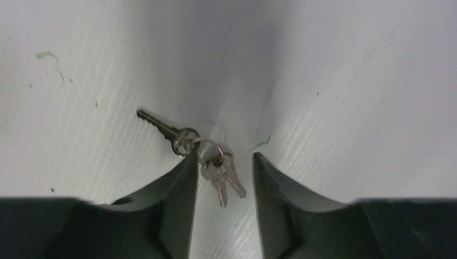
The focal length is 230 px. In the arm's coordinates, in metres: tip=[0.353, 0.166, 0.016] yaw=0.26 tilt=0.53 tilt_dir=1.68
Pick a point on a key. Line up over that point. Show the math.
Key: pixel (181, 136)
Spot straight below the gripper: (223, 150)
Error right in the image: about -0.027 m
Error up in the image: about 0.012 m
Image right, in the arm's axes = (cos(yaw), sin(yaw)) = (cos(0.26), sin(0.26)) = (0.966, 0.257)
Image up, in the arm's axes = (-sin(yaw), cos(yaw)) = (-0.257, 0.966)
Move = error right * image right + error up * image up = -0.027 * (0.966, 0.257) + 0.012 * (-0.257, 0.966) = (-0.029, 0.005) m
Goal = tip + move = (0.353, 0.166) + (-0.029, 0.005) = (0.324, 0.171) m
Length of the move = sqrt((-0.029)^2 + 0.005^2) = 0.029 m
Lined up already (within 0.02 m)? 0.029 >= 0.02, so no
